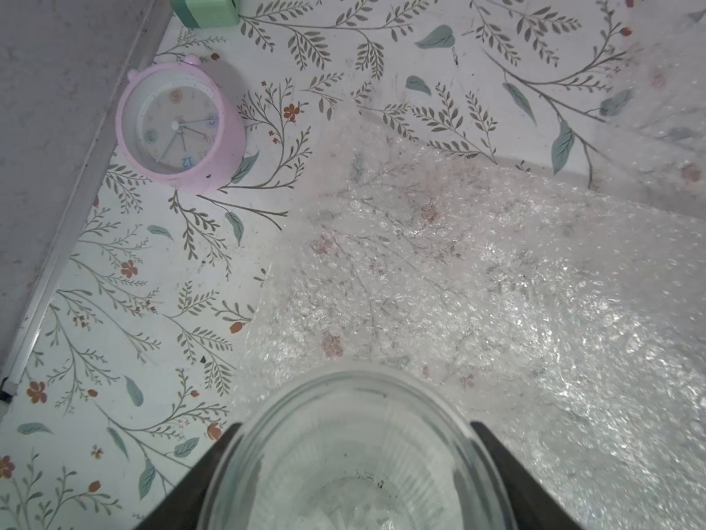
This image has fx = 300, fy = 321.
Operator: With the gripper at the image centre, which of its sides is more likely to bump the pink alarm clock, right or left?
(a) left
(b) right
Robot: a
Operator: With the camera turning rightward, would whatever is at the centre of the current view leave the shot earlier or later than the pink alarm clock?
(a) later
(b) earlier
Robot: a
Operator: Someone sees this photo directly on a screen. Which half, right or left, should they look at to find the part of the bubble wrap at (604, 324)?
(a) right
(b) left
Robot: a
